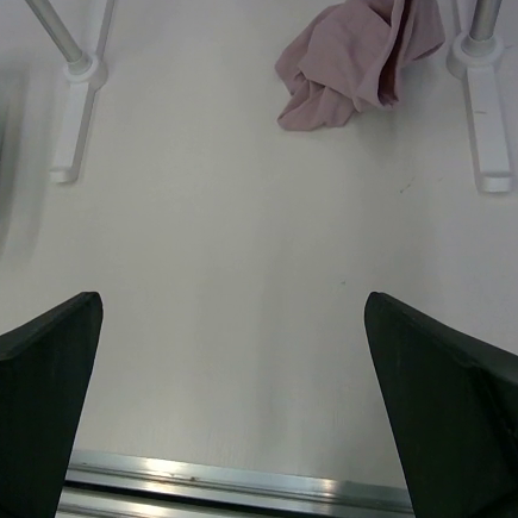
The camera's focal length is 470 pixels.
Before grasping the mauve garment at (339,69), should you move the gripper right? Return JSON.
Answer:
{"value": true}
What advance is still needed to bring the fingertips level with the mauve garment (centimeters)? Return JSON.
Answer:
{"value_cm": 38.9}
